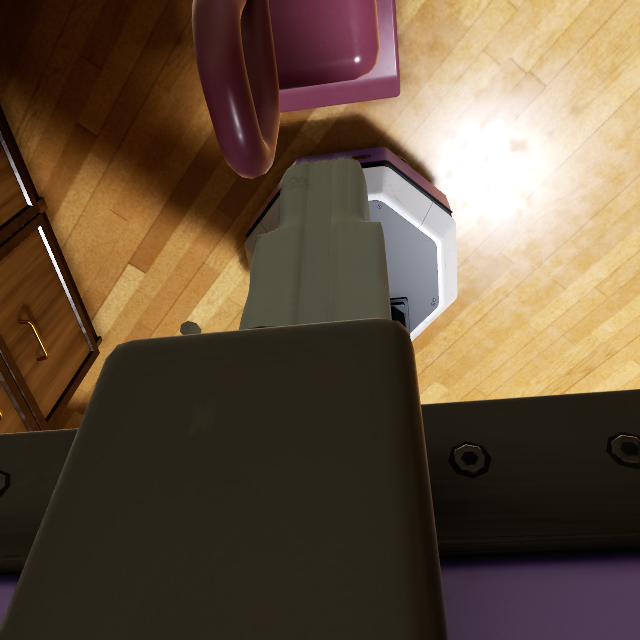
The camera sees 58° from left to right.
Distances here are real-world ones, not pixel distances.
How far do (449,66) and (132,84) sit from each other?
0.742m

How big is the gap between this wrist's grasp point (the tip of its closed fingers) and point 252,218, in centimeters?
142.6

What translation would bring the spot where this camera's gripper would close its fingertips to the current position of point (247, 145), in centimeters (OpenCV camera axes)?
(-4.7, -7.6, 19.9)

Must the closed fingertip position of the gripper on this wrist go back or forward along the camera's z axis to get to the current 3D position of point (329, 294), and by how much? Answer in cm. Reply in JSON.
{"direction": "back", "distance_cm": 4.8}

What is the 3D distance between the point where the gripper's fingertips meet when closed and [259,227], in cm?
121.7

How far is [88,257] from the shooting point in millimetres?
1641

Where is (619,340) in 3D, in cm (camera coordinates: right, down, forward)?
(87.1, 6.0, 169.3)

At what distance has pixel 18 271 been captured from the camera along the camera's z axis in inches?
54.95

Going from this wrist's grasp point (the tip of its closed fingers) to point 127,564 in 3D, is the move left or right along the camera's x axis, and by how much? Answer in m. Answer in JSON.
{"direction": "left", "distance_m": 0.016}

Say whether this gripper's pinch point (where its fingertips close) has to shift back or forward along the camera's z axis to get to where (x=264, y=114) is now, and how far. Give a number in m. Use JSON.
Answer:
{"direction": "forward", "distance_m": 0.264}

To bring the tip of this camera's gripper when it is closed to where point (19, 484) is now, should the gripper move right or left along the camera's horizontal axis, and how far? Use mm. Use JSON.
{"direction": "left", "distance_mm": 42}

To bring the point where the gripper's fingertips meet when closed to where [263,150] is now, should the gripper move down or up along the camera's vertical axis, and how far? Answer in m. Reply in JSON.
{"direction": "up", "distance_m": 0.078}

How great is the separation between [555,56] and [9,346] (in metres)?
1.400

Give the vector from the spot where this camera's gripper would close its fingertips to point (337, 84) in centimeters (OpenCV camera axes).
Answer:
(3.6, -49.1, 113.4)

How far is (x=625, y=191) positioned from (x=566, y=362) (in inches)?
21.05

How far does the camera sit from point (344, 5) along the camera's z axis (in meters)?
0.686

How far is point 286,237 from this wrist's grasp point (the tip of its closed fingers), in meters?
0.037

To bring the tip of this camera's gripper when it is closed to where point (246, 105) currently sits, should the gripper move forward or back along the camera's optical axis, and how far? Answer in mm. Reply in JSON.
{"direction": "forward", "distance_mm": 186}

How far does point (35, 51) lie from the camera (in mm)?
1353

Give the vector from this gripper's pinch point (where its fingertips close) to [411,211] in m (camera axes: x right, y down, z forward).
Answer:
(0.196, -0.206, 1.110)
